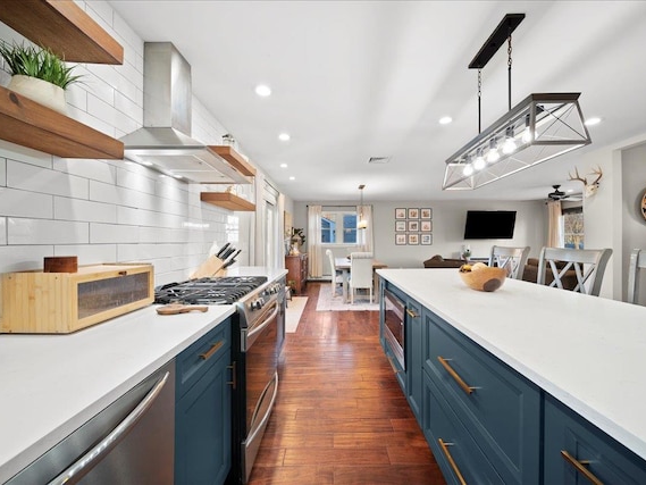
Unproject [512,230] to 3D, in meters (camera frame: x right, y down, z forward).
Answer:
(5.63, -0.37, 8.04)

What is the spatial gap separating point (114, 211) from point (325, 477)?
5.42 ft

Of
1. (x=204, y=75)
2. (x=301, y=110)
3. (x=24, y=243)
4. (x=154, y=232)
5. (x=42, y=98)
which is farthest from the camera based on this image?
(x=301, y=110)

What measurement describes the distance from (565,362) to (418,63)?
191 cm

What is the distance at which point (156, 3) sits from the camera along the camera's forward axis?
143 centimetres

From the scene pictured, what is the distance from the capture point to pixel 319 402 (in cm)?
198

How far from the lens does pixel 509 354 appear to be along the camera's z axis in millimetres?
701

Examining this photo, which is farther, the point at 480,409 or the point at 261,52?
the point at 261,52

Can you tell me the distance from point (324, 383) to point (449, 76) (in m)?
2.51

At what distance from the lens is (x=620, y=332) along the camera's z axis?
2.75 feet

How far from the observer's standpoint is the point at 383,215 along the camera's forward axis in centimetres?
834

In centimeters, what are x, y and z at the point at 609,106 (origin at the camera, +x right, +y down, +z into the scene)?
(258, -123, 241)

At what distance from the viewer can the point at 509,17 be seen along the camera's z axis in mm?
1421

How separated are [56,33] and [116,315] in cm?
95

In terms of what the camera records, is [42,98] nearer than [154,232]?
Yes

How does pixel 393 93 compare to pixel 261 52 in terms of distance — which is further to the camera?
pixel 393 93

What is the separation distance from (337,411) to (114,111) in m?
2.15

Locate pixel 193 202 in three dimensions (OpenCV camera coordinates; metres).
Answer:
(-0.99, -0.31, 2.20)

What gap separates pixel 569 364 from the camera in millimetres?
631

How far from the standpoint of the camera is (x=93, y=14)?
52.2 inches

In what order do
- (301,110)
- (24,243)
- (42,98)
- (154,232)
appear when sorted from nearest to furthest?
(42,98) → (24,243) → (154,232) → (301,110)

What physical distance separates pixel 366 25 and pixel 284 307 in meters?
2.20

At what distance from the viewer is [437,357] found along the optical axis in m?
1.26
